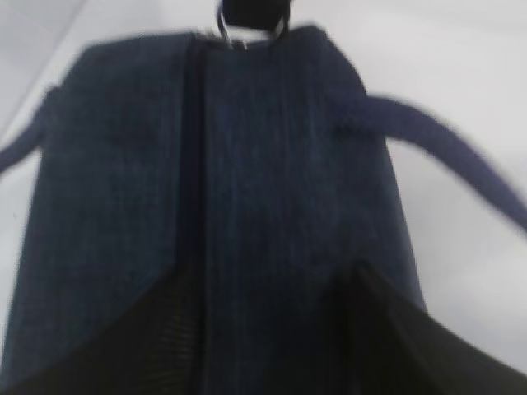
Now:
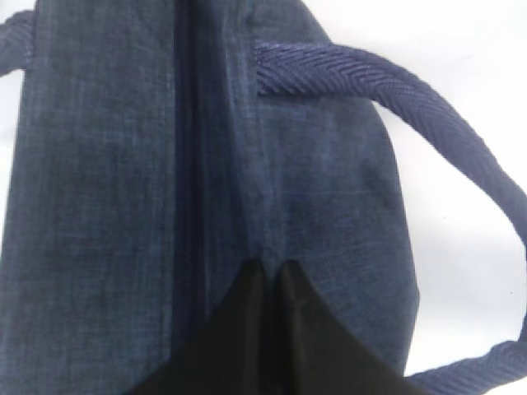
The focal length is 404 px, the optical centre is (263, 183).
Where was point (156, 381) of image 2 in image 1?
on the gripper
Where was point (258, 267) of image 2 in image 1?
on the gripper
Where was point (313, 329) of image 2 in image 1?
on the gripper
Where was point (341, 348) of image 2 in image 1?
on the gripper
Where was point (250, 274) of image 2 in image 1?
on the gripper
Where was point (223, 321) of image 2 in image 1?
on the gripper
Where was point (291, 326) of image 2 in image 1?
on the gripper
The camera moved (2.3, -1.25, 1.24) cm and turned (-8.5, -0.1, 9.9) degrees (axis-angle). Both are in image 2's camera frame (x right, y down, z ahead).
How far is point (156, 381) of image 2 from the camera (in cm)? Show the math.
Same point in image 1: it moves with the camera, so can't triangulate
Depth by eye: about 6.4 cm
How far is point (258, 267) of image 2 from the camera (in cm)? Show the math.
Same point in image 1: it moves with the camera, so can't triangulate
Depth by eye: about 10.9 cm
